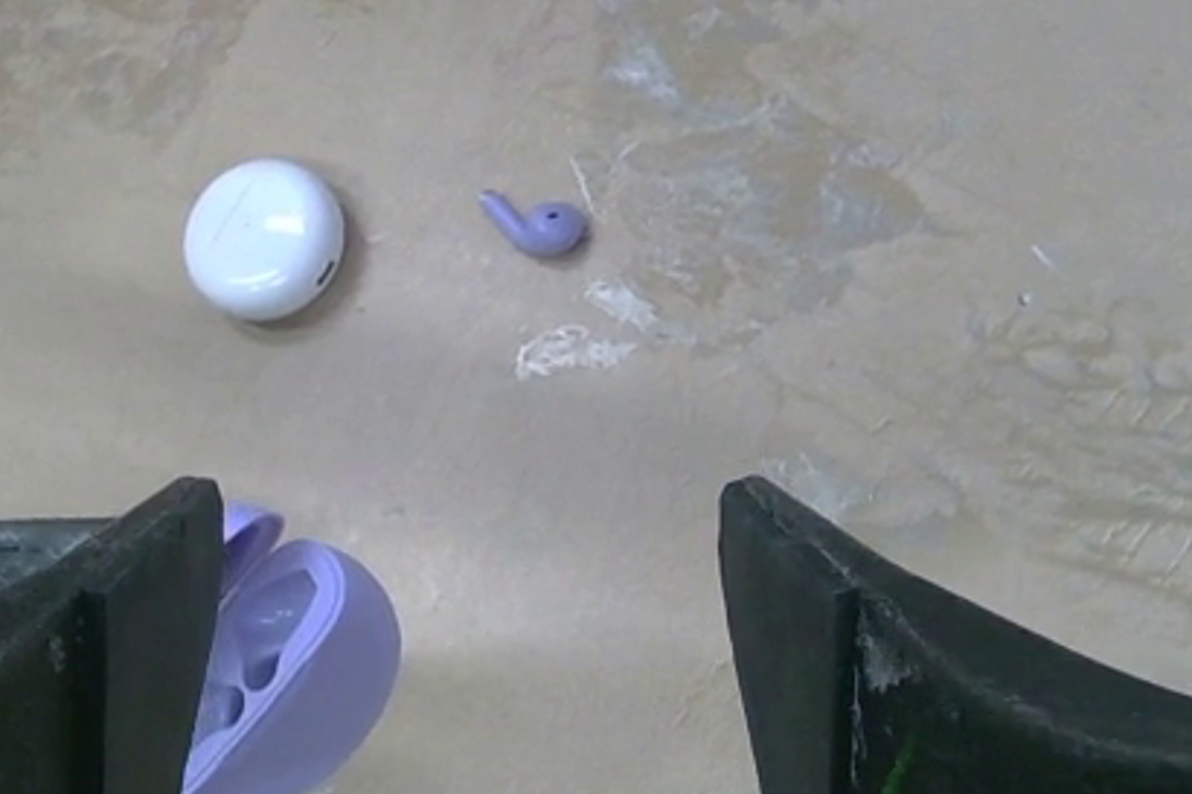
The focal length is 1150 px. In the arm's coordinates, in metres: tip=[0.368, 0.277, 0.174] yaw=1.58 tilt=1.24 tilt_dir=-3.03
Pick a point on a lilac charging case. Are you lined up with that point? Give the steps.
Lilac charging case: pixel (306, 635)
Where the gripper would land if lowered straight down: (657, 638)
Error right in the picture ≈ -0.034 m
Error up in the picture ≈ -0.013 m
Picture right, in the arm's axes = (cos(yaw), sin(yaw)) = (cos(1.58), sin(1.58)) = (-0.009, 1.000)
Picture up, in the arm's axes = (-sin(yaw), cos(yaw)) = (-1.000, -0.009)
Move = error right · picture right + error up · picture up = -0.034 · (-0.009, 1.000) + (-0.013) · (-1.000, -0.009) = (0.013, -0.034) m
Goal = tip + move = (0.368, 0.277) + (0.013, -0.034) = (0.381, 0.243) m
Distance to move = √(0.013² + (-0.034)²) = 0.036 m
Lined up (within 0.02 m)? 0.036 ≥ 0.02, so no
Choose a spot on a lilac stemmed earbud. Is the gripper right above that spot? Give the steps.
Lilac stemmed earbud: pixel (553, 228)
Where the gripper would land if lowered straight down: (657, 638)
Error right in the picture ≈ -0.020 m
Error up in the picture ≈ 0.112 m
Picture right, in the arm's axes = (cos(yaw), sin(yaw)) = (cos(1.58), sin(1.58)) = (-0.009, 1.000)
Picture up, in the arm's axes = (-sin(yaw), cos(yaw)) = (-1.000, -0.009)
Move = error right · picture right + error up · picture up = -0.020 · (-0.009, 1.000) + 0.112 · (-1.000, -0.009) = (-0.112, -0.021) m
Goal = tip + move = (0.368, 0.277) + (-0.112, -0.021) = (0.256, 0.256) m
Distance to move = √((-0.112)² + (-0.021)²) = 0.114 m
Lined up (within 0.02 m)? 0.114 ≥ 0.02, so no
